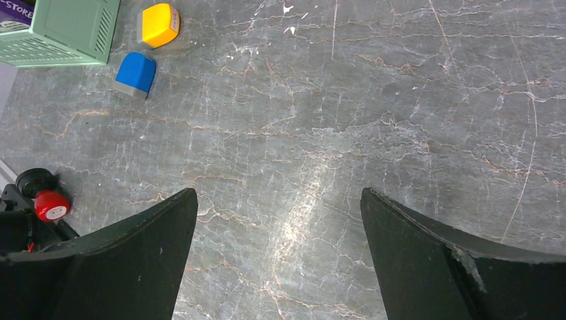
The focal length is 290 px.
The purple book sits 0.352 m from the camera.
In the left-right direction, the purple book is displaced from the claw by 0.319 m to the left.
